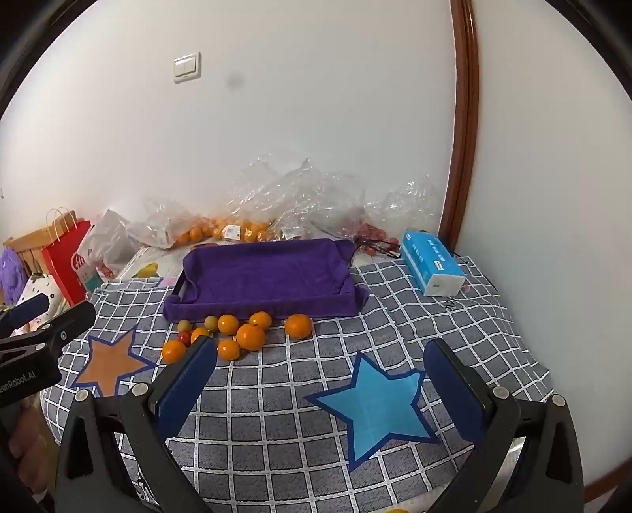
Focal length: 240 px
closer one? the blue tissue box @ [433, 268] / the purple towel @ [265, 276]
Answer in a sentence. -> I'd say the blue tissue box.
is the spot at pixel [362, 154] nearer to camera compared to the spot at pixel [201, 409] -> No
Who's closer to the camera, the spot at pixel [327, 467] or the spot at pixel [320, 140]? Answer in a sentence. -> The spot at pixel [327, 467] is closest.
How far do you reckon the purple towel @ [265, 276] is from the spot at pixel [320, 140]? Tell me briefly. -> approx 39.4 cm
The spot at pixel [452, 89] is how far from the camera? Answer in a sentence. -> It's roughly 49.4 cm from the lens.
